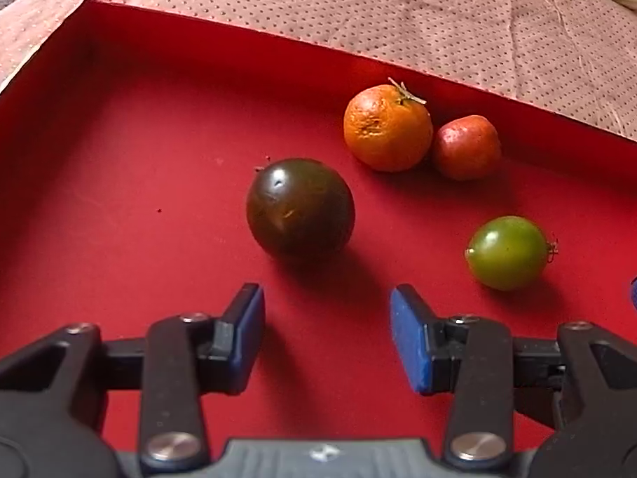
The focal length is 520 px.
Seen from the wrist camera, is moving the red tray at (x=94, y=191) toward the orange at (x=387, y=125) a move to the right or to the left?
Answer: right
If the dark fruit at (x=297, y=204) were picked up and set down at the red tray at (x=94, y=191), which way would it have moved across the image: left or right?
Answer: left
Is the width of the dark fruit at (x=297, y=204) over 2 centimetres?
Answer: yep
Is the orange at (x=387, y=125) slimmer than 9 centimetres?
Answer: yep
